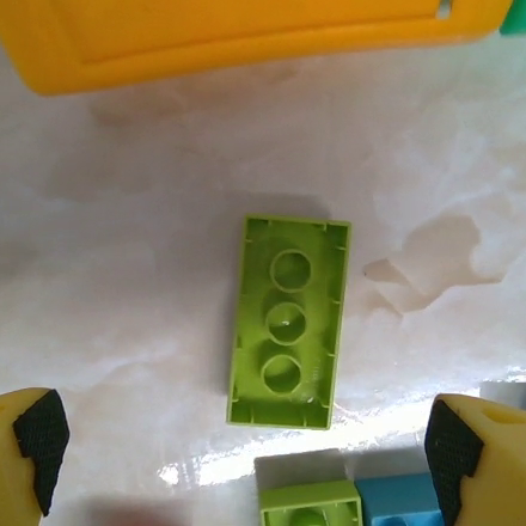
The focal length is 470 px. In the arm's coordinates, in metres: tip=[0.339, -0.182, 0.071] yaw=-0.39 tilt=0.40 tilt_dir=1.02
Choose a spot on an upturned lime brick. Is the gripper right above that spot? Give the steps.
Upturned lime brick: pixel (288, 320)
Spot straight below the gripper: (232, 340)
Error right in the image ≈ 0.017 m
Error up in the image ≈ 0.006 m
Image right, in the arm's axes = (cos(yaw), sin(yaw)) = (cos(-0.39), sin(-0.39)) = (0.925, -0.380)
Image up, in the arm's axes = (-sin(yaw), cos(yaw)) = (0.380, 0.925)
Move = error right × image right + error up × image up = 0.017 × (0.925, -0.380) + 0.006 × (0.380, 0.925) = (0.018, -0.001) m
New position = tip + move = (0.339, -0.182) + (0.018, -0.001) = (0.357, -0.183) m
Distance to move = √(0.018² + (-0.001)²) = 0.018 m
Lined up (within 0.02 m)? 0.018 < 0.02, so yes
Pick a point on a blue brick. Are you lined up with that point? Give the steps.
Blue brick: pixel (398, 505)
Spot straight below the gripper: (232, 340)
Error right in the image ≈ 0.051 m
Error up in the image ≈ -0.049 m
Image right, in the arm's axes = (cos(yaw), sin(yaw)) = (cos(-0.39), sin(-0.39)) = (0.925, -0.380)
Image up, in the arm's axes = (-sin(yaw), cos(yaw)) = (0.380, 0.925)
Move = error right × image right + error up × image up = 0.051 × (0.925, -0.380) + (-0.049) × (0.380, 0.925) = (0.029, -0.065) m
New position = tip + move = (0.339, -0.182) + (0.029, -0.065) = (0.368, -0.247) m
Distance to move = √(0.029² + (-0.065)²) = 0.071 m
Lined up (within 0.02 m)? 0.071 ≥ 0.02, so no
